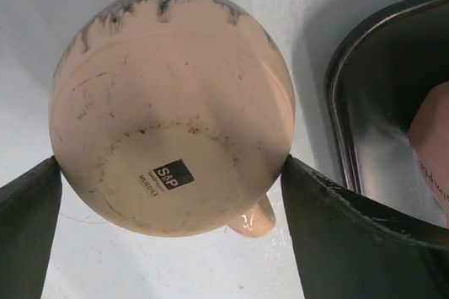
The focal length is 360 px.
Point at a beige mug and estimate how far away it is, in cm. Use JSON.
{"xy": [172, 98], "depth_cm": 10.6}
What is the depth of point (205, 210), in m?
0.13
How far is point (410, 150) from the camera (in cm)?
22.8
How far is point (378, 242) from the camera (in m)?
0.07
